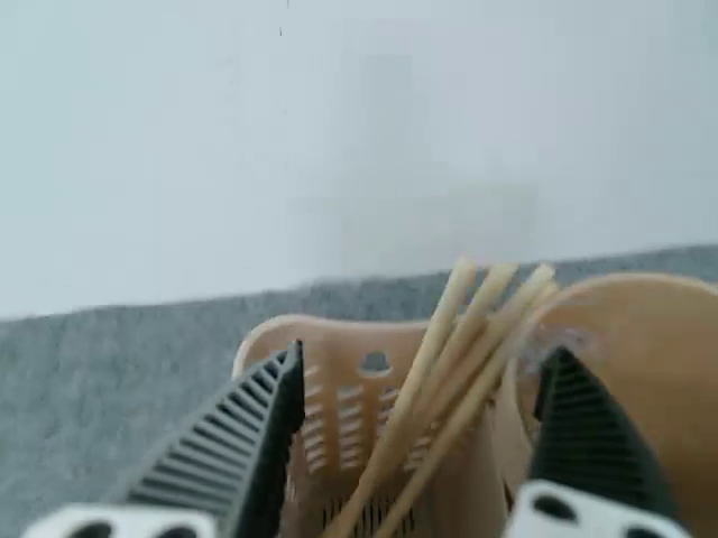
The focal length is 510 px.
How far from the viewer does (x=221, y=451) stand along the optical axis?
0.09 meters
